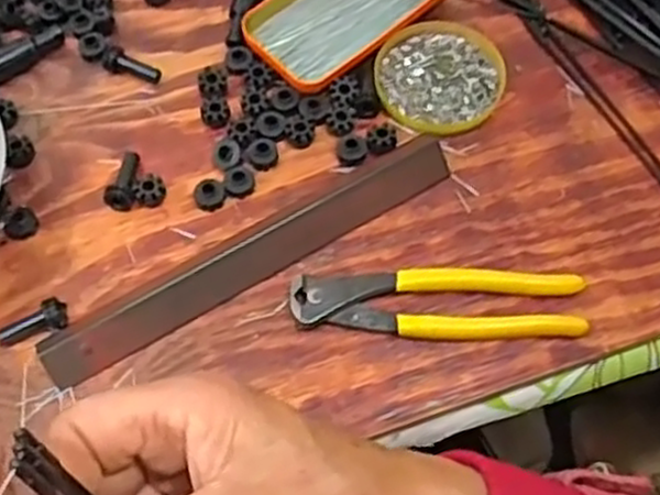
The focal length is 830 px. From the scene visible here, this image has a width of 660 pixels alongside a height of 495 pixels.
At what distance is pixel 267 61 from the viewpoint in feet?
1.790

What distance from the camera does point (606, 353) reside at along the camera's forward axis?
478 mm

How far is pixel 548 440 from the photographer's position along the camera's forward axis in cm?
120.2

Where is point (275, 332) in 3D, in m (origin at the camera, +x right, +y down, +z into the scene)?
(-0.031, 0.049, 0.475)

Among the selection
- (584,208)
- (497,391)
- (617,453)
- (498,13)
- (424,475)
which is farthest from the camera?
(617,453)

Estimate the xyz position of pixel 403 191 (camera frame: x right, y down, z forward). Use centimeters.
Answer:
(4.5, -3.4, 50.8)

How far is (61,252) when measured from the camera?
1.634 ft

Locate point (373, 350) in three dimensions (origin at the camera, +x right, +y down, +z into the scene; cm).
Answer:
(2.5, 5.8, 47.1)

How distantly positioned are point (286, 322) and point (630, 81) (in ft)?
0.935

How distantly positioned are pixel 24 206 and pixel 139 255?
0.263 ft

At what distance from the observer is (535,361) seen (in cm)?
46.6

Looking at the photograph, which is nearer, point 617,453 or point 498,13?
point 498,13

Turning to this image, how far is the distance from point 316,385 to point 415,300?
0.248ft

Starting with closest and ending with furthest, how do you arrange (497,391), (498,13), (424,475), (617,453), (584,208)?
1. (424,475)
2. (497,391)
3. (584,208)
4. (498,13)
5. (617,453)

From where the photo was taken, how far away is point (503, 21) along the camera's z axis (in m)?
0.573

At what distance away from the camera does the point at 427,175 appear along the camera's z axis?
20.33 inches

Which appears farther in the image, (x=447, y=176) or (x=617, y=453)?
(x=617, y=453)

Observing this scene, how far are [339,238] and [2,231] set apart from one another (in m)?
0.205

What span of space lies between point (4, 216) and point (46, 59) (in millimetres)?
123

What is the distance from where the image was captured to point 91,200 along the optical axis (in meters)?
0.515

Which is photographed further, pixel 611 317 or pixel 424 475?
pixel 611 317

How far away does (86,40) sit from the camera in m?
0.565

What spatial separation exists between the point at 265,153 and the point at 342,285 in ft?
0.339
